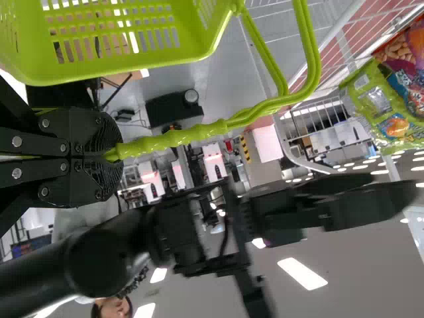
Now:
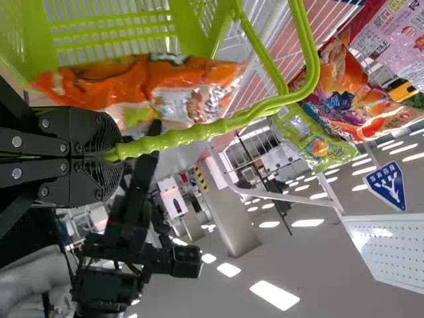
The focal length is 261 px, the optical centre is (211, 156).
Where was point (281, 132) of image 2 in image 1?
[353, 105]
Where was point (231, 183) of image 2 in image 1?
[289, 152]
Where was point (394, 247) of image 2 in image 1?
out of view
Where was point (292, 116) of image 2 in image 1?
[371, 88]
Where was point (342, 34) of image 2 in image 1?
out of view
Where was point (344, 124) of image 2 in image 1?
out of view
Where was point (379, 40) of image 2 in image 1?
out of view
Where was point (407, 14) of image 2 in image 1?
out of view
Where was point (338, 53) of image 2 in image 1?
out of view
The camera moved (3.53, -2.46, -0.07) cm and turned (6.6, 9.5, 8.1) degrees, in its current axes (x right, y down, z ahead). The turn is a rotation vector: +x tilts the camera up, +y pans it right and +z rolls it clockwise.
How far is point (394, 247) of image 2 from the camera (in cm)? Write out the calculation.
Same point in image 1: out of view, so can't triangulate
Depth ≈ 58.6 cm
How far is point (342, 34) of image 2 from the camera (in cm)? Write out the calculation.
Same point in image 1: out of view, so can't triangulate
Depth ≈ 40.1 cm
